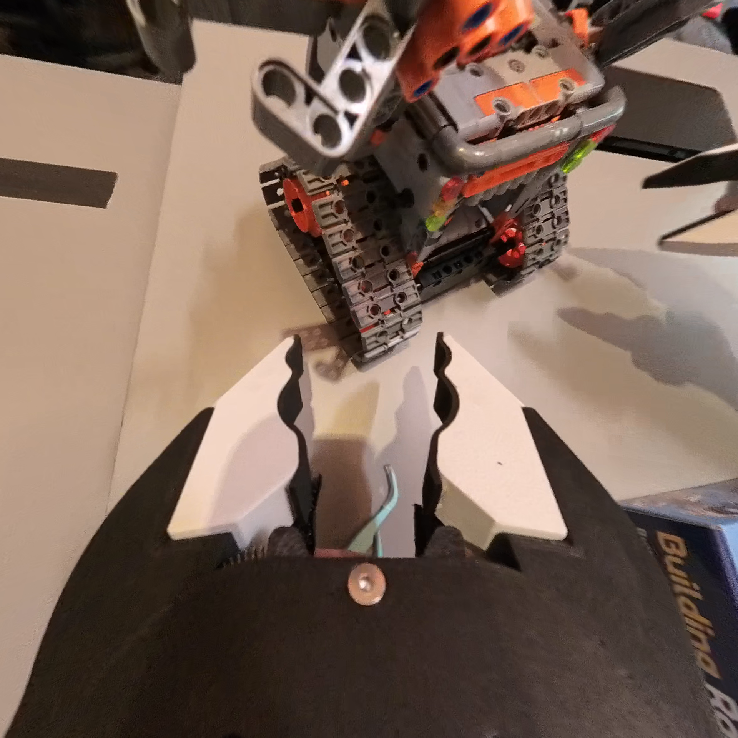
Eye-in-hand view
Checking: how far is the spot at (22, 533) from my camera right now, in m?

That's 0.252 m.

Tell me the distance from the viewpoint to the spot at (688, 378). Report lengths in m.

Around 0.235 m.

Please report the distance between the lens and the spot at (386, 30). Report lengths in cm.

Approximately 5.7 cm.

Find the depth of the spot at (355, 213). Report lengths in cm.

The camera is 13.0 cm from the spot at (355, 213).

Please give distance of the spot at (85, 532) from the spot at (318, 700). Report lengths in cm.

It's about 33.3 cm.

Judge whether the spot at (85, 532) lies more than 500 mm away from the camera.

No.

